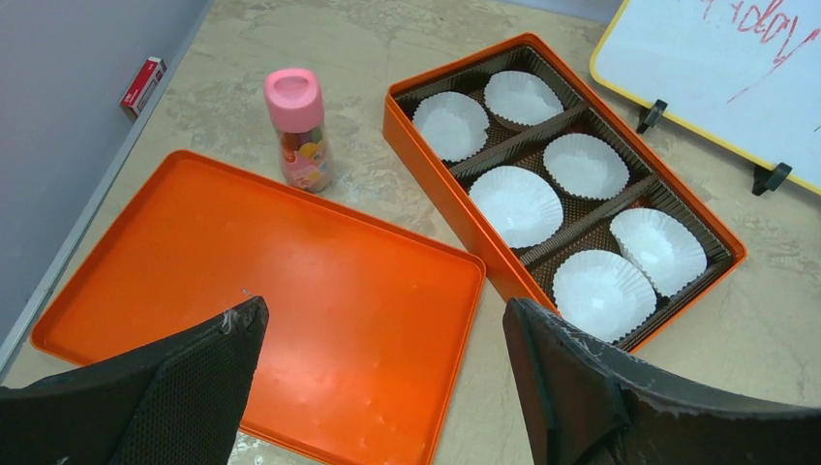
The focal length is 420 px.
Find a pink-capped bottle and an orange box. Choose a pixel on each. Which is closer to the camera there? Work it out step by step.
Pink-capped bottle: pixel (291, 91), depth ~ 30.5 cm
Orange box: pixel (520, 268), depth ~ 33.6 cm
Depths: 30.5 < 33.6
Closer to the camera: pink-capped bottle
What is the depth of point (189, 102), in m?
0.437
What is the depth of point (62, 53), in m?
0.367
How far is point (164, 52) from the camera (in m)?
0.486
